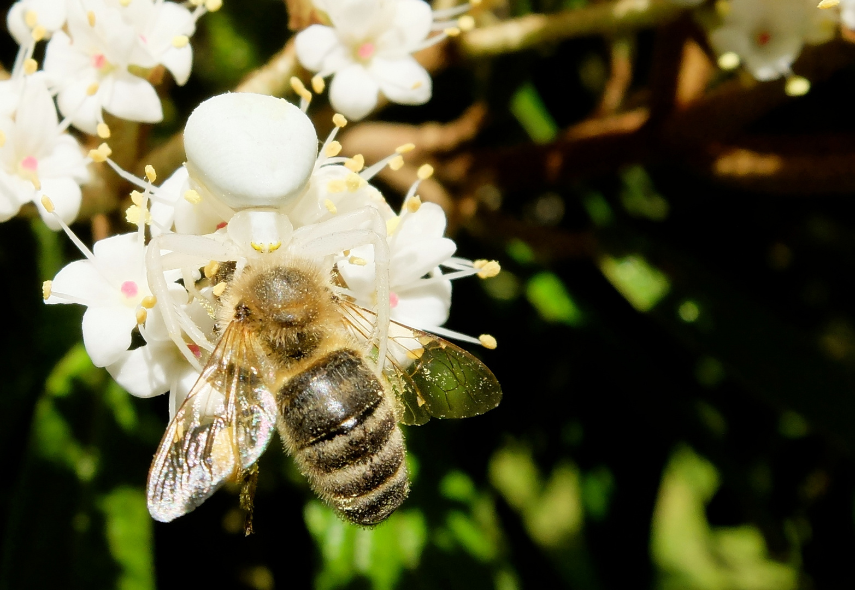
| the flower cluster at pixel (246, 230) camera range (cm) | 6 |
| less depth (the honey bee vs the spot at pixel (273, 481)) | honey bee |
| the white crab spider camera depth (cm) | 6 |
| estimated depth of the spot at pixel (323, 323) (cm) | 6 |
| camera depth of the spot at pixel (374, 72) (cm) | 8 |
